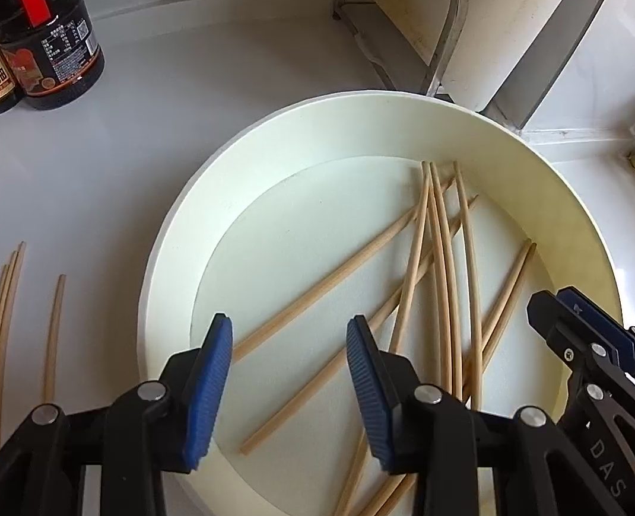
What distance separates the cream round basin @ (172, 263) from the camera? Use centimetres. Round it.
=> 17
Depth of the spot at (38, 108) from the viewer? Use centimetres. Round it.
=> 28
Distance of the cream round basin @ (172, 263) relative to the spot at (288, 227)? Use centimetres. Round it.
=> 9
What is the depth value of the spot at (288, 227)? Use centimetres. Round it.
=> 24
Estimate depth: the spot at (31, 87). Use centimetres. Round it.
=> 25
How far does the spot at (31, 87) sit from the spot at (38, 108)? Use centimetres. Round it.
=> 3
